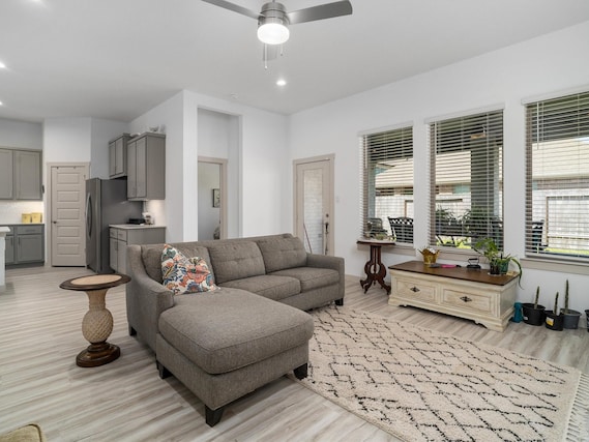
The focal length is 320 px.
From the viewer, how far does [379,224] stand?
5215 mm

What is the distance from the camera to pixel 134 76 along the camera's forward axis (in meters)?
4.47

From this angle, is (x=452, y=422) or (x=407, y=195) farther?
(x=407, y=195)

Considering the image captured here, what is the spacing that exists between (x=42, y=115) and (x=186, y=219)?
4.15 m

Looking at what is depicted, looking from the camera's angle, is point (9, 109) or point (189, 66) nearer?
point (189, 66)

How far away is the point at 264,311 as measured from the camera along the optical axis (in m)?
2.22

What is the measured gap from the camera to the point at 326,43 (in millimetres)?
3704

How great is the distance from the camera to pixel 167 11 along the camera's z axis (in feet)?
9.95

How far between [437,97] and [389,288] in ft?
8.96

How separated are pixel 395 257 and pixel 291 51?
127 inches

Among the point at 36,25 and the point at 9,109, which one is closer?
the point at 36,25

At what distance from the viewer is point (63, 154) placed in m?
6.49

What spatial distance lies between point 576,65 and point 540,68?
30 centimetres

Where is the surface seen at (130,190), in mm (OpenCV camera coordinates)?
(-3069, -562, 5860)

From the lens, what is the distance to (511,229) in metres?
3.89

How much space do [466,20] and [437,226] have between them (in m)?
2.47

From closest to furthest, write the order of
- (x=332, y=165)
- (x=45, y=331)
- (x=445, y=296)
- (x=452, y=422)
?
(x=452, y=422) → (x=45, y=331) → (x=445, y=296) → (x=332, y=165)

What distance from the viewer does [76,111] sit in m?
6.04

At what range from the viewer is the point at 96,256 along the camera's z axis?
5778mm

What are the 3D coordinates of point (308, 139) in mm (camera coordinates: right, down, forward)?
(268, -1567, 6151)

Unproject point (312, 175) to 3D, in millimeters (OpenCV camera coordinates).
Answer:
(326, -869, 6123)

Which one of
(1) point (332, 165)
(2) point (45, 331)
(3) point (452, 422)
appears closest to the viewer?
(3) point (452, 422)

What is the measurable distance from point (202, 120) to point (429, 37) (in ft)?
12.8
